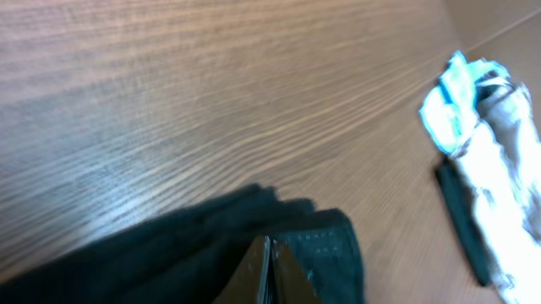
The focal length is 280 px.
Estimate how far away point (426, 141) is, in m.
0.35
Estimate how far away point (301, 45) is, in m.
0.24
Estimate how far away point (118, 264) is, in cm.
12.0
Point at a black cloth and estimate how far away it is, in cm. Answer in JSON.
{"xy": [457, 201], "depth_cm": 34.0}
